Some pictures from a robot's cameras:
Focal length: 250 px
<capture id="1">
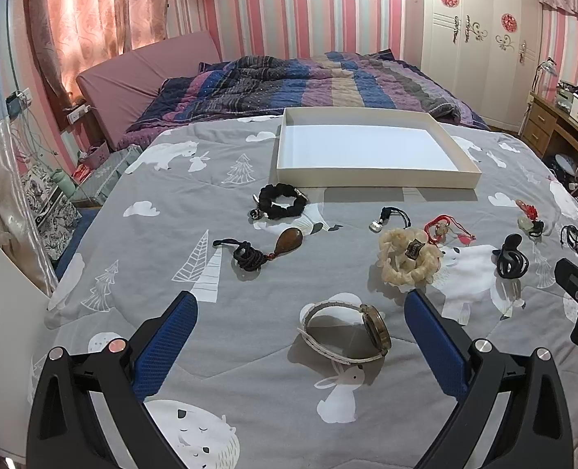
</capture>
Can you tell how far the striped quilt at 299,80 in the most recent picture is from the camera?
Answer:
58.1 in
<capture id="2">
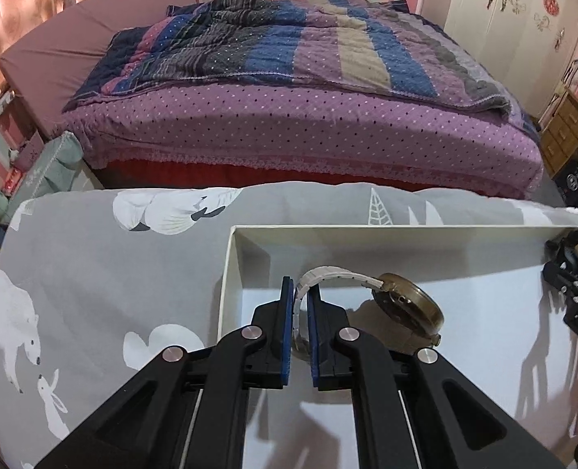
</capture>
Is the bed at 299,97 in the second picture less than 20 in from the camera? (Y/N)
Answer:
N
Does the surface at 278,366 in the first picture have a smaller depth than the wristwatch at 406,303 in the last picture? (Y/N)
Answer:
N
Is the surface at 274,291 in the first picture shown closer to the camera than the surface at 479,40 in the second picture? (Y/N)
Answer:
Y
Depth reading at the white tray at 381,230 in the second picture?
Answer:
5.1 in
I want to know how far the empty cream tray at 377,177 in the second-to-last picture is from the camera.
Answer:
13.2 in
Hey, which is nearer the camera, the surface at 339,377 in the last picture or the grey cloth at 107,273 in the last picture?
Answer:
the surface at 339,377 in the last picture
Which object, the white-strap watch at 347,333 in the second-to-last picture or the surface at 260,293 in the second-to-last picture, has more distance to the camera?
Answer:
the surface at 260,293 in the second-to-last picture
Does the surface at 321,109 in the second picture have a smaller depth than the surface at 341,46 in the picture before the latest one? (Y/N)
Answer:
Y
